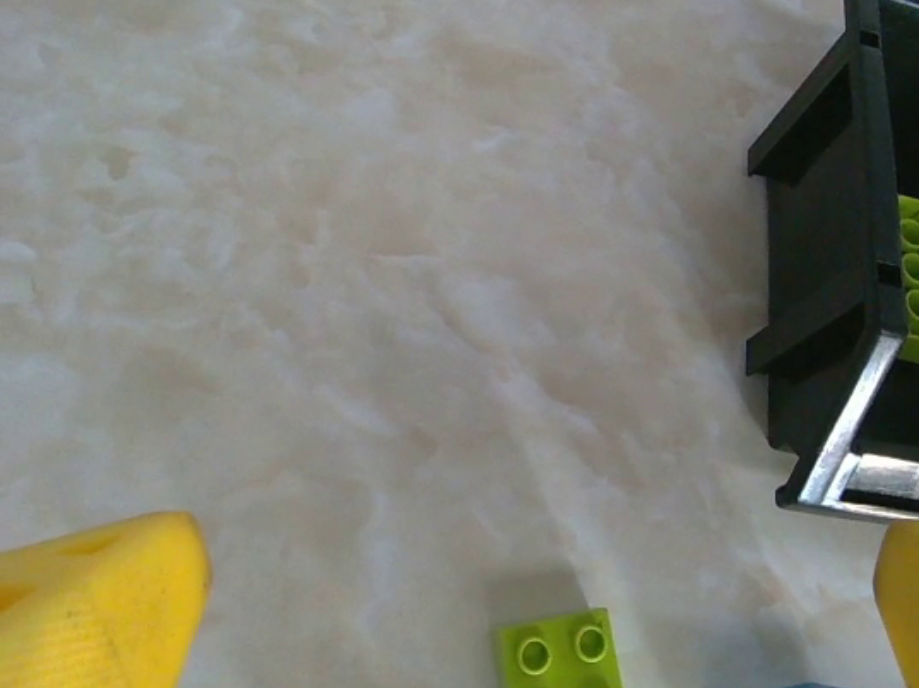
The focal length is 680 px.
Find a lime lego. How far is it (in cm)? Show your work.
Location: (558, 668)
Edge pixels: (500, 668), (616, 658)
Size in pixels = sqrt((616 - 500)**2 + (668 - 658)**2) = 116 px
Real size ~ 3.2 cm
Distance from the camera = focal length * real size / size in pixels = 680 * 3.2 / 116 = 18.8 cm
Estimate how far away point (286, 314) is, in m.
0.226
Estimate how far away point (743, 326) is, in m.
0.260
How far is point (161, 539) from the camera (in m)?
0.084
